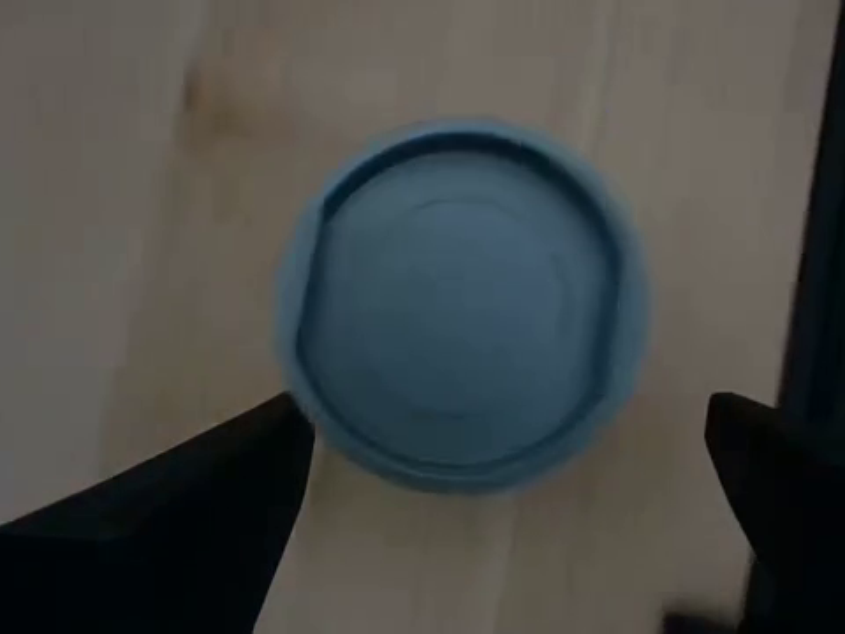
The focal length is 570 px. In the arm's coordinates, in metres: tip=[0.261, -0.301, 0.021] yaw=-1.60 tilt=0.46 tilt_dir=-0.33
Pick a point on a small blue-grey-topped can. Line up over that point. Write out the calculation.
Small blue-grey-topped can: pixel (462, 282)
Spot straight below the gripper: (521, 421)
Error right in the image ≈ -0.011 m
Error up in the image ≈ 0.027 m
Image right, in the arm's axes = (cos(yaw), sin(yaw)) = (cos(-1.60), sin(-1.60)) = (-0.029, -1.000)
Image up, in the arm's axes = (-sin(yaw), cos(yaw)) = (1.000, -0.029)
Move = error right × image right + error up × image up = -0.011 × (-0.029, -1.000) + 0.027 × (1.000, -0.029) = (0.027, 0.010) m
Goal = tip + move = (0.261, -0.301) + (0.027, 0.010) = (0.288, -0.291) m
Length of the move = √(0.027² + 0.010²) = 0.029 m
Lined up to begin with (within 0.02 m)? 0.029 ≥ 0.02, so no
